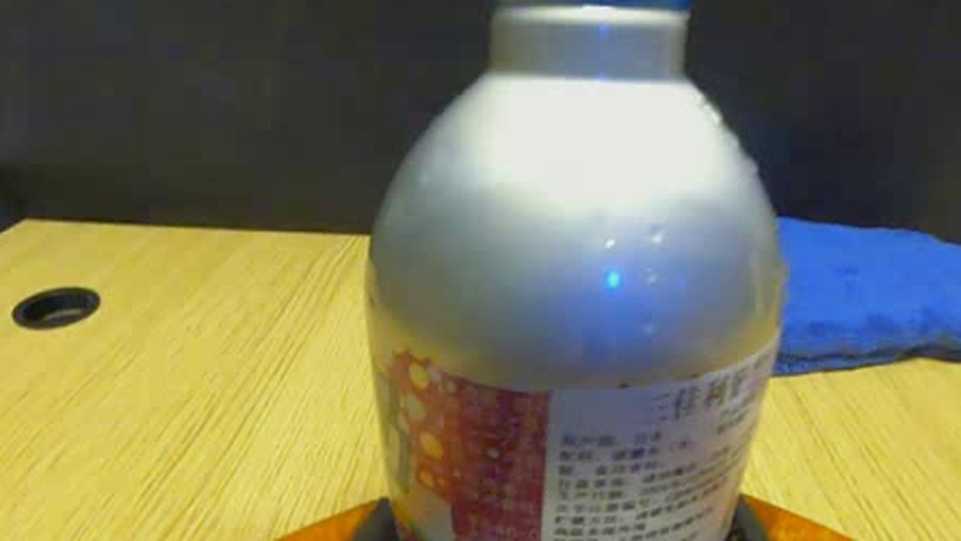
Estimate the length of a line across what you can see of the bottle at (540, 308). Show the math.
Actual size ~ 5.5 cm
Edge pixels: (369, 308), (778, 308)
Apparent size = 778 - 369 = 409 px
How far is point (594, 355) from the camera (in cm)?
8.0
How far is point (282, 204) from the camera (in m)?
0.453
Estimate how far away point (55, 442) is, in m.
0.230
